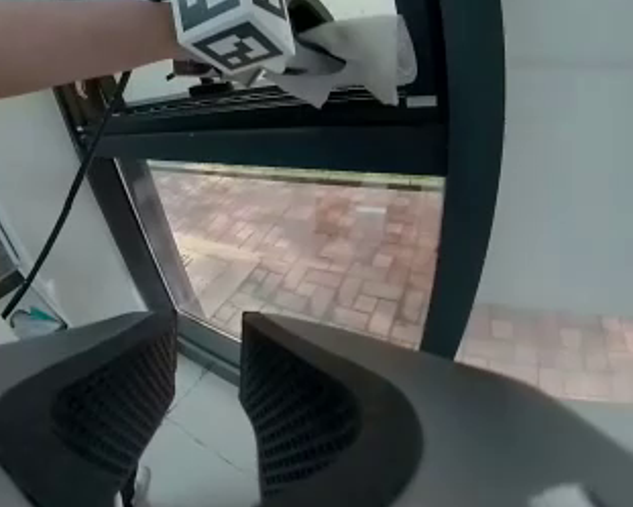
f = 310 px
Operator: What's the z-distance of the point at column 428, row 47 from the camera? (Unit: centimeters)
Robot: about 28 cm
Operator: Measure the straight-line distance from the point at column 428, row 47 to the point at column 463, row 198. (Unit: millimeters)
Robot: about 168 mm
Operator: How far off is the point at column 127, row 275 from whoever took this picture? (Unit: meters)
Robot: about 0.90 m
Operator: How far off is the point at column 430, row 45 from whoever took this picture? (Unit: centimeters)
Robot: about 27 cm
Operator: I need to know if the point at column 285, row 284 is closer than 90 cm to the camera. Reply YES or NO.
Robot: NO
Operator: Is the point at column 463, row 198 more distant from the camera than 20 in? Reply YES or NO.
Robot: NO
